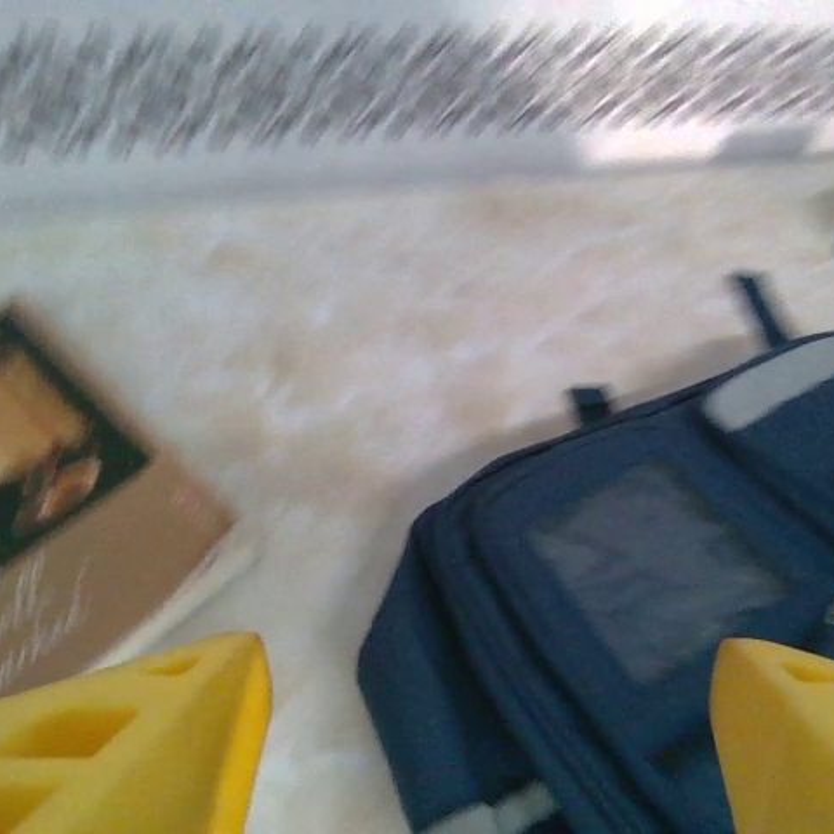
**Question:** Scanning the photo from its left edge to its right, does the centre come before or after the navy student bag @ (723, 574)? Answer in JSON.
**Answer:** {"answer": "before"}

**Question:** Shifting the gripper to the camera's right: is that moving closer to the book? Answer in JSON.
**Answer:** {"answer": "no"}

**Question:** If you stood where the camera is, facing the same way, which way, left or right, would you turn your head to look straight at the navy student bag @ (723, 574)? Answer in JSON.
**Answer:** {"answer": "right"}

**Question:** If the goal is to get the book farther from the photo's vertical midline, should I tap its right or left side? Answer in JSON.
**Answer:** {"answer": "right"}

